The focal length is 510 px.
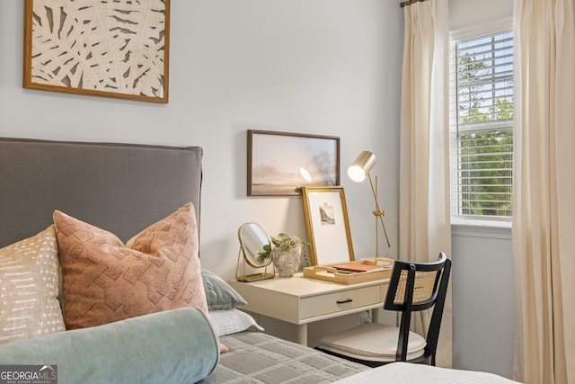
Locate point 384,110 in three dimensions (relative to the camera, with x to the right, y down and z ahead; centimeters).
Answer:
(66, -56, 352)

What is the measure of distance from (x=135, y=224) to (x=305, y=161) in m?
1.18

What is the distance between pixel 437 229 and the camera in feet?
10.8

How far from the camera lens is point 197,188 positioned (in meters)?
2.41

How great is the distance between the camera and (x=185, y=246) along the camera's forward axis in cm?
171

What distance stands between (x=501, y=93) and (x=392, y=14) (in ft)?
3.06

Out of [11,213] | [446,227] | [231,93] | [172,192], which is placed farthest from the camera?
[446,227]

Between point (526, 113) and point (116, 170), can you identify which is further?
point (526, 113)

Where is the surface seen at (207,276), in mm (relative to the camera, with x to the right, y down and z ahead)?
(-328, 349, 2123)

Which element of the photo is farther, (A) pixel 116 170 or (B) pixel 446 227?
(B) pixel 446 227

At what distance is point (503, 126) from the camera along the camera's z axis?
319cm

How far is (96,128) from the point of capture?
226 centimetres

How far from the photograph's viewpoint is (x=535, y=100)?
2.85 metres

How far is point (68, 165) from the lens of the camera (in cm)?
203

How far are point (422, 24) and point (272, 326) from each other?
7.12 feet

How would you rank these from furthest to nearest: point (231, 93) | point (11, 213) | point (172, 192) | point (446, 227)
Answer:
1. point (446, 227)
2. point (231, 93)
3. point (172, 192)
4. point (11, 213)

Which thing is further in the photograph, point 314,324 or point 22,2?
point 314,324

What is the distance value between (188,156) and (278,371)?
118 cm

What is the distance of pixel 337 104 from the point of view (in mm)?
3240

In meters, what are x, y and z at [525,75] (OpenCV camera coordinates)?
(1.35, -0.66, 2.92)

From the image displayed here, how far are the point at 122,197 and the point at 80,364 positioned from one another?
1.08 m

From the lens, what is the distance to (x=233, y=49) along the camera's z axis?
2.72 metres

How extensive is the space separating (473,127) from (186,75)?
6.17ft
